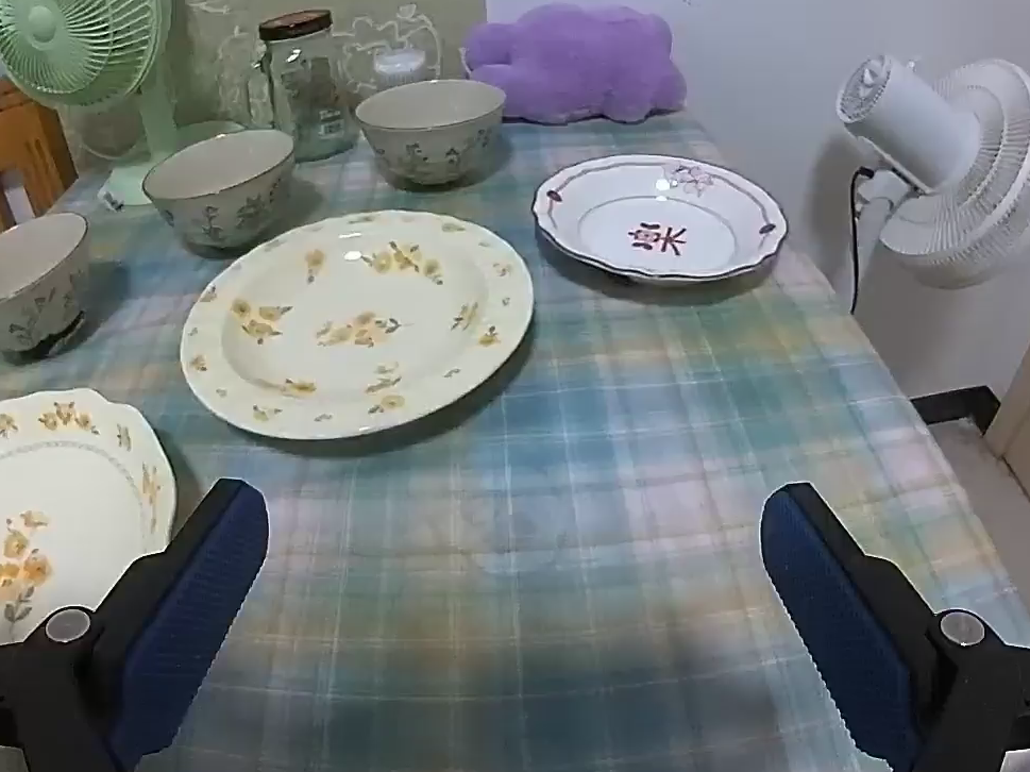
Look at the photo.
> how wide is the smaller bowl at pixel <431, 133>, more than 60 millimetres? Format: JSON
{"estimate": true}
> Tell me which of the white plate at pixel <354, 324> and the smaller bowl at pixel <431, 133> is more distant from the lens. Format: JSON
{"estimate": "smaller bowl"}
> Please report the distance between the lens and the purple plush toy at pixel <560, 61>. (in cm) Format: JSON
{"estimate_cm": 61.6}
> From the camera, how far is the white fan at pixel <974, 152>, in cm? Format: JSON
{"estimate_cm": 56.4}
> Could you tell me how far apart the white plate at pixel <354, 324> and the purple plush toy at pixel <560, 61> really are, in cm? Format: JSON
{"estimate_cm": 36.9}
